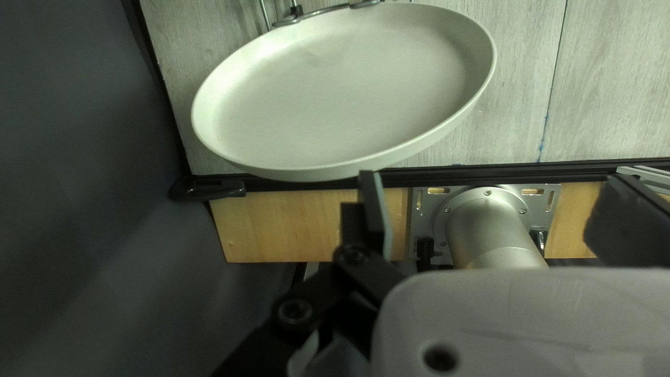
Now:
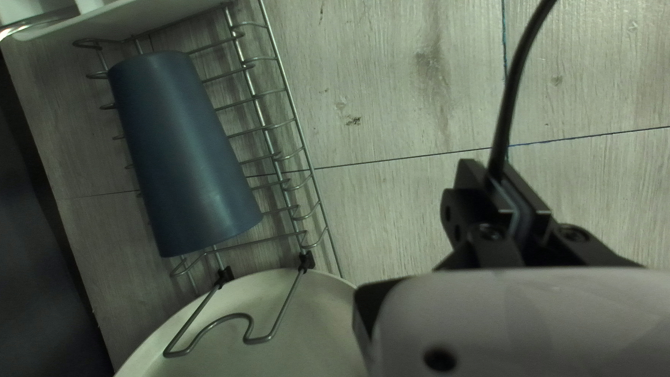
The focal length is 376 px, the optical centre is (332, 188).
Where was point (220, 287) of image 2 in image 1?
[296, 21]
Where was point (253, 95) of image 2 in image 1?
out of view
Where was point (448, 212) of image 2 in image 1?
on the gripper
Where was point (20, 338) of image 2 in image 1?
[100, 65]
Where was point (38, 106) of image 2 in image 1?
out of view
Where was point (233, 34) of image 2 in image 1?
out of view
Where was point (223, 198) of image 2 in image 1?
out of view
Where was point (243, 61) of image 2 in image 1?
out of view
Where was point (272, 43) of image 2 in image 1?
out of view
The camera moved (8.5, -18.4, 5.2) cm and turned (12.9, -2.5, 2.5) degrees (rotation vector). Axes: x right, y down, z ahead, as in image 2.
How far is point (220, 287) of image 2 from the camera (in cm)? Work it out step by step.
Same point in image 1: (296, 21)
Lens distortion: small
With the camera's turn undone = (296, 21) rotated by (-12.9, 2.5, -2.5) degrees = (309, 116)
Shift in y = 116 - 287 = -171 px
Pixels from centre = 116 - 188 = -72 px
Depth = (focal length * move down - pixels from centre * move ahead) / shift = (376 * (-18.4) - (-72) * 5.2) / (-171) = (-6918.4 - (-374.4)) / (-171) = -6544 / (-171) = 38.3 cm
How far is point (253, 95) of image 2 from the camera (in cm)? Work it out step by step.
Same point in image 1: out of view, so can't triangulate
Depth by eye: about 33.9 cm
